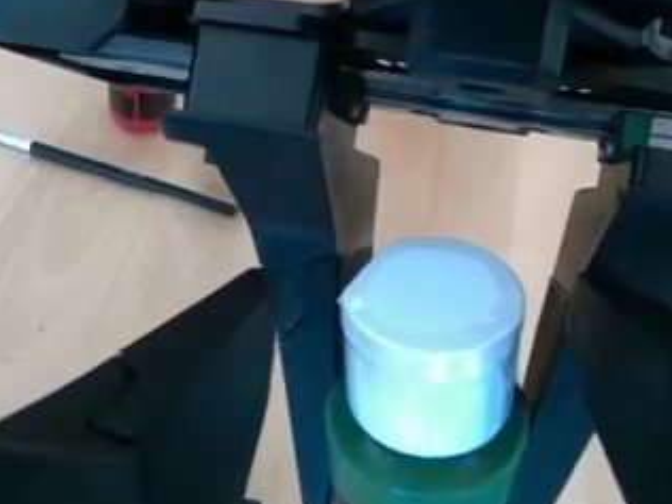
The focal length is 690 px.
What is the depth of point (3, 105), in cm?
34.4
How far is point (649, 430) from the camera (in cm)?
8.3
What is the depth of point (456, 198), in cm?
38.9
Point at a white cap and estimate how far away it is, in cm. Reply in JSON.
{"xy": [434, 300], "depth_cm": 9.9}
